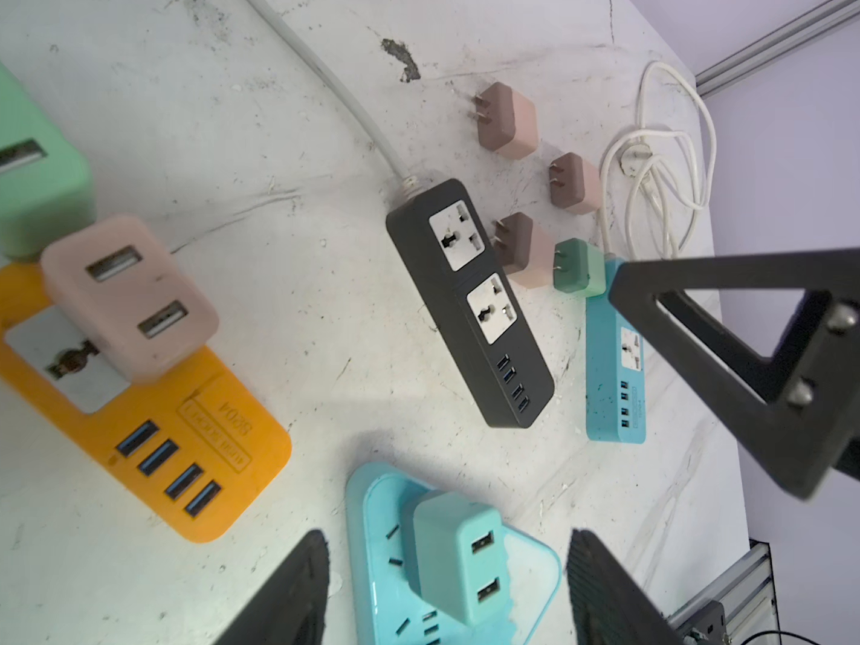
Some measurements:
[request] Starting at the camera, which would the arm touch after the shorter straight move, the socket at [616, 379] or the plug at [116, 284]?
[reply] the plug
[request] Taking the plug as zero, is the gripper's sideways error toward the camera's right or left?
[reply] right
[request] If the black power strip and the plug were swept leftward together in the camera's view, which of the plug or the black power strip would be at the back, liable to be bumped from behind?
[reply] the black power strip
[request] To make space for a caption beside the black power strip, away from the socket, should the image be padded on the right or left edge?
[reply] left
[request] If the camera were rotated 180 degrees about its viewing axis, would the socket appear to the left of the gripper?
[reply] yes
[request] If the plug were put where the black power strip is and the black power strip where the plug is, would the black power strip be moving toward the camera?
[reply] yes
